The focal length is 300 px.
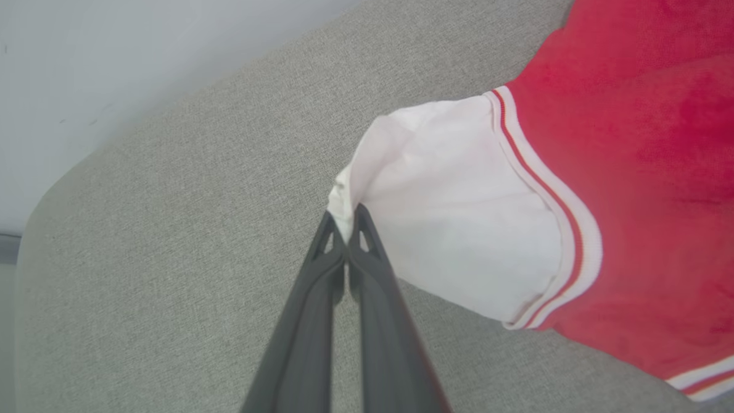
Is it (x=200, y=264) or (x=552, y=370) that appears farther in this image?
(x=200, y=264)

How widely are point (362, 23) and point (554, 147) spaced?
186 millimetres

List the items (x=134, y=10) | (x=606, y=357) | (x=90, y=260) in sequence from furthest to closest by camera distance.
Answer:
(x=134, y=10), (x=90, y=260), (x=606, y=357)

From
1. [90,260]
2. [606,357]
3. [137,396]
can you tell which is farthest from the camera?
[90,260]

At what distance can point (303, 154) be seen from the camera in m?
0.220

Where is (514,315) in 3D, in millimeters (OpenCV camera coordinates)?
(80, 59, 167)

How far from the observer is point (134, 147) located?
27.0 cm

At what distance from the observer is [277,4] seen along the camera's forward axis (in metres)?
0.367

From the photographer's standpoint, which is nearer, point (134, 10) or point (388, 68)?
point (388, 68)

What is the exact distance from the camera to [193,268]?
0.698ft

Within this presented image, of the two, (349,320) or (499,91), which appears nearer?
(349,320)

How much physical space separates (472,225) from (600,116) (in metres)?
0.112

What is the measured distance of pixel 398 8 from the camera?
251 millimetres

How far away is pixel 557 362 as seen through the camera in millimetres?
157

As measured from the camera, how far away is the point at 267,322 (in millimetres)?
190

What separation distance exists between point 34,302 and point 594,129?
46.7cm

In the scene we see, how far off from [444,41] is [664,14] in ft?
0.510

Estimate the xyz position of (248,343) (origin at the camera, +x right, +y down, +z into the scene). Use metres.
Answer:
(-0.075, 0.087, 0.190)

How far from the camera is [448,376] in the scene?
164mm

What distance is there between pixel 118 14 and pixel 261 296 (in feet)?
1.115

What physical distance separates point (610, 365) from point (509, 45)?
207 millimetres

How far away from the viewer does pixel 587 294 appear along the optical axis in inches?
6.52

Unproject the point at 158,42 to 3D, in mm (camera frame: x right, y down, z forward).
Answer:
(-249, -195, 333)
